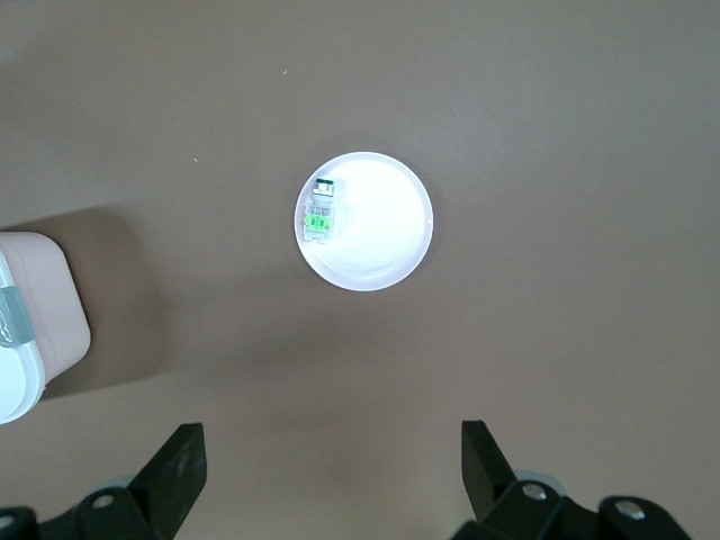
What's the camera depth reading for the surface at [671, 25]?
A. 89.2 cm
B. 54.6 cm
-> B. 54.6 cm
What is the depth value of the surface at [293, 104]?
A. 32.2 cm
B. 103.0 cm
C. 57.6 cm
D. 18.0 cm
-> C. 57.6 cm
Tell me the distance from the camera to the surface at [377, 244].
A. 40.2 cm
B. 60.2 cm
-> B. 60.2 cm
how far between the surface at [293, 104] and the surface at [377, 244]
A. 21.8 cm
B. 15.5 cm
-> A. 21.8 cm
Distance from the surface at [75, 43] to the surface at [671, 25]?
A. 43.1 cm
B. 76.9 cm
-> B. 76.9 cm
Estimate depth: the surface at [449, 315].
A. 127.4 cm
B. 29.9 cm
C. 61.8 cm
-> C. 61.8 cm
